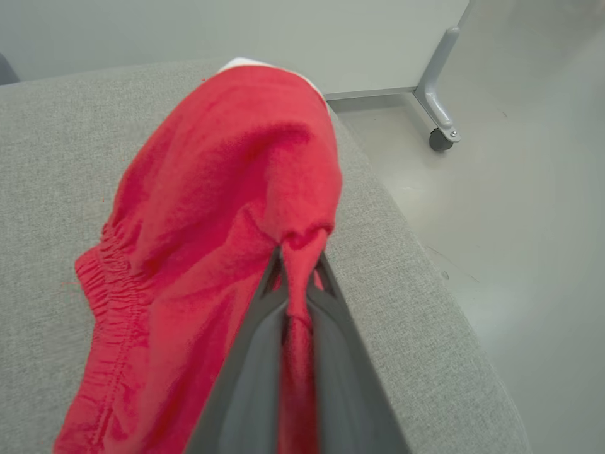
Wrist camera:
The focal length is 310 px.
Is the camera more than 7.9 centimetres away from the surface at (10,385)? yes
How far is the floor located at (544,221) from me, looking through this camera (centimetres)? 88.1 centimetres
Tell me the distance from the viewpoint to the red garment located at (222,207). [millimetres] 115 millimetres
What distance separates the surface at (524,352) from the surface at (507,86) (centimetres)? 101.3 centimetres
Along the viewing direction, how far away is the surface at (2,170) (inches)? 8.4 inches
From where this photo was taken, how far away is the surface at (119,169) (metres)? 0.233 metres
